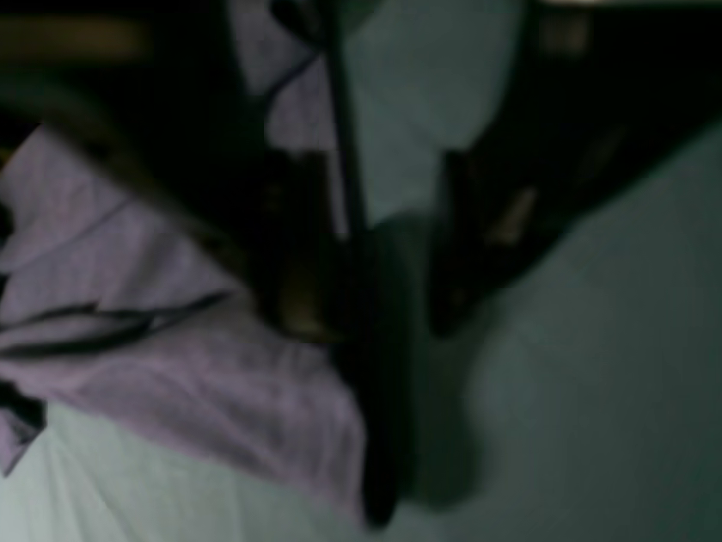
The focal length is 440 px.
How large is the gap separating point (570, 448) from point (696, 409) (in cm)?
3.8

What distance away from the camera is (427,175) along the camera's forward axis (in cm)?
16.9

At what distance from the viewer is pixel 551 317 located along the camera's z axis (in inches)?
5.70

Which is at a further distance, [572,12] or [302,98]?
[302,98]

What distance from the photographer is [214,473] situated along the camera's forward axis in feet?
0.88

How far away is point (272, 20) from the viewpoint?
201 millimetres

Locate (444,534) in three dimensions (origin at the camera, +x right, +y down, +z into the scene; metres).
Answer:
(0.032, 0.100, 0.174)

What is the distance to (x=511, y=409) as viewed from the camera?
15.6 centimetres

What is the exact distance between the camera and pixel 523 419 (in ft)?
0.50

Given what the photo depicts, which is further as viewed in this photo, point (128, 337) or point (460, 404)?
point (128, 337)

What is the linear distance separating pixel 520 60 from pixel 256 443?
209mm

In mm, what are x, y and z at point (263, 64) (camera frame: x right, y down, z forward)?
(-46, -96, 208)

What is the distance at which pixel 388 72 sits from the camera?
6.96 inches

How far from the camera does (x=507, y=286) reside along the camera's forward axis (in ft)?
0.50

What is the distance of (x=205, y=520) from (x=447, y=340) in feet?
0.66

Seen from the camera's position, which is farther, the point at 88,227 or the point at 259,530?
the point at 88,227

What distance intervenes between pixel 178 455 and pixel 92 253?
6.28 inches
